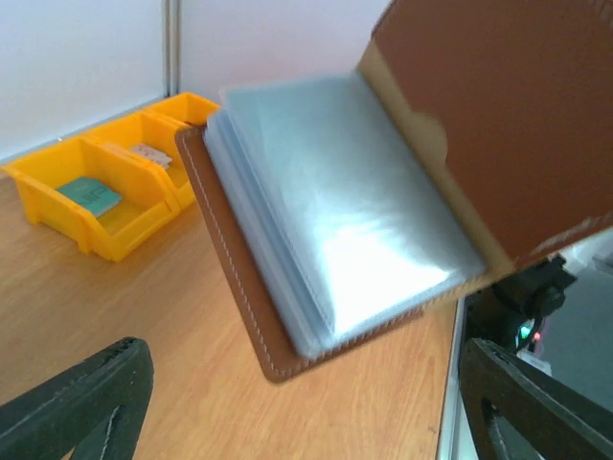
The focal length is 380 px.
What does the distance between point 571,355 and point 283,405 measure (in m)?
0.413

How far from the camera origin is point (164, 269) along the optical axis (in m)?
0.483

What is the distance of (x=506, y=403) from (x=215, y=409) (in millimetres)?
349

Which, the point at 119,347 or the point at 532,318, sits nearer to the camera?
the point at 119,347

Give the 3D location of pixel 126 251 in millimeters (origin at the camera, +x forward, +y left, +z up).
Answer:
(461, 218, -30)

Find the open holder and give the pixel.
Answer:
(497, 116)

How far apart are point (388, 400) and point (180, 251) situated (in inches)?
12.68

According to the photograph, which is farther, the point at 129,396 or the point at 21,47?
the point at 21,47

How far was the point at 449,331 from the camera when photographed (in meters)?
0.506

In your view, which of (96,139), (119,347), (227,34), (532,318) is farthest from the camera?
(227,34)

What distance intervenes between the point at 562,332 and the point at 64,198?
2.276 ft

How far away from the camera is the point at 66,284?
43.7cm

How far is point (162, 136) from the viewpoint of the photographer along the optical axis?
62.5cm

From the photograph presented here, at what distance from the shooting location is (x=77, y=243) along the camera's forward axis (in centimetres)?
48.4

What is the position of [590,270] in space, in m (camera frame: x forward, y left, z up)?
(0.679, -0.525, -0.079)

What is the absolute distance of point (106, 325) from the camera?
40.9cm

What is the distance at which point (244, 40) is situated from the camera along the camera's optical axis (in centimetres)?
75.9

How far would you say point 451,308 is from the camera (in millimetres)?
540
